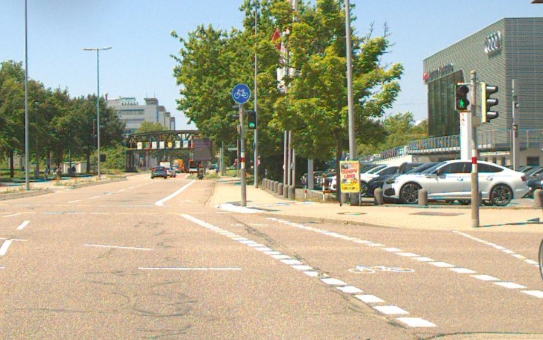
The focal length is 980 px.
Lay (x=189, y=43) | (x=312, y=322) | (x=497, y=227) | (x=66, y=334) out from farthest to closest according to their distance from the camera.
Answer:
(x=189, y=43), (x=497, y=227), (x=312, y=322), (x=66, y=334)

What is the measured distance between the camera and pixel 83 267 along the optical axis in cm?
1318

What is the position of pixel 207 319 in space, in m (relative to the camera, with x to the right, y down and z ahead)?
(-0.59, 1.32, 9.11)

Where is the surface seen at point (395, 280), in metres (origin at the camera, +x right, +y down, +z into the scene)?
(1.49, 1.27, 11.86)

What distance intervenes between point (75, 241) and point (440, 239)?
6.53 m

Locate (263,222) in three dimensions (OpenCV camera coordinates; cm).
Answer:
(-21, 117, 2292)

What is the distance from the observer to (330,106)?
32.1 metres

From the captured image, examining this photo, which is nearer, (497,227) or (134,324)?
(134,324)

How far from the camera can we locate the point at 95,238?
18.2m

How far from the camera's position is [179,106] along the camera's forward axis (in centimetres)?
7711

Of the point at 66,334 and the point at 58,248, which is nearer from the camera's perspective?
the point at 66,334

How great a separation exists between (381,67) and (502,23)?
4432 centimetres

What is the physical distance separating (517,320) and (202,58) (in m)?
55.7

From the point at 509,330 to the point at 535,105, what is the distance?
225ft

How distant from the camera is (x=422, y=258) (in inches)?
566

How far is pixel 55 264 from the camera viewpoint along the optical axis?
1350 centimetres

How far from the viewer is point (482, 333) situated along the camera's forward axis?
8613 mm

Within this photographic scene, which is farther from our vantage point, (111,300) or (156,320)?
(111,300)

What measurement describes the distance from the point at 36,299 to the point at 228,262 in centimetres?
404

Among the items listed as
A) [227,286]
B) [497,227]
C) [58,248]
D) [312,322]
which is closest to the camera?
[312,322]

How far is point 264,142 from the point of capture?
54.8 metres

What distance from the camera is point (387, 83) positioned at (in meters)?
30.8

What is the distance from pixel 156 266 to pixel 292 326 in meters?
4.81
